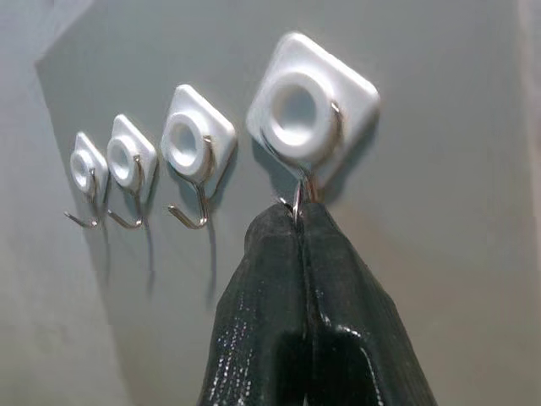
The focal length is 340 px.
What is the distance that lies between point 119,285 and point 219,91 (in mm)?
176

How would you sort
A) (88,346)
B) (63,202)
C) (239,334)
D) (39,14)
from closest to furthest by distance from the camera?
(239,334), (39,14), (63,202), (88,346)

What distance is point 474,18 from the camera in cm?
8.1

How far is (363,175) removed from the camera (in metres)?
0.107

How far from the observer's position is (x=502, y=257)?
0.294 feet

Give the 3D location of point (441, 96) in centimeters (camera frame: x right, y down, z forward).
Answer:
(4.5, -2.7, 8.9)

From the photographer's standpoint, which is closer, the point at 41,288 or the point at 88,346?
the point at 88,346

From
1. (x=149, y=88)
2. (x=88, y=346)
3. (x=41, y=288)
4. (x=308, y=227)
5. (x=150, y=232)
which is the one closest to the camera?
(x=308, y=227)

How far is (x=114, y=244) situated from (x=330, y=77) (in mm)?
196

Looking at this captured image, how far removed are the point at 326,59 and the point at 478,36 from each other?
39 mm

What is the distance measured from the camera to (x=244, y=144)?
13.7 centimetres

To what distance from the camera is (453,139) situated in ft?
0.295

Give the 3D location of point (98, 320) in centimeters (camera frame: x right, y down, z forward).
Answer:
(-14.9, 10.5, 29.6)

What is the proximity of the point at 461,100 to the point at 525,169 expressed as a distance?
2.2 cm

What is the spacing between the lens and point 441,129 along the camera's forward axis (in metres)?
0.091

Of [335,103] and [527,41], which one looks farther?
[335,103]

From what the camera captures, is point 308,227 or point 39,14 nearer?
point 308,227

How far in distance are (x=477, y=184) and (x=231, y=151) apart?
90 mm

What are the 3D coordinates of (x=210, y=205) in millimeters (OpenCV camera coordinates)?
(-28, 3, 160)

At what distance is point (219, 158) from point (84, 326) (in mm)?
273

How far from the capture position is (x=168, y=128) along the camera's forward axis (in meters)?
0.156

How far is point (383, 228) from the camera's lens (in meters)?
0.107

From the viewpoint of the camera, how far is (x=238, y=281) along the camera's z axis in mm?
67
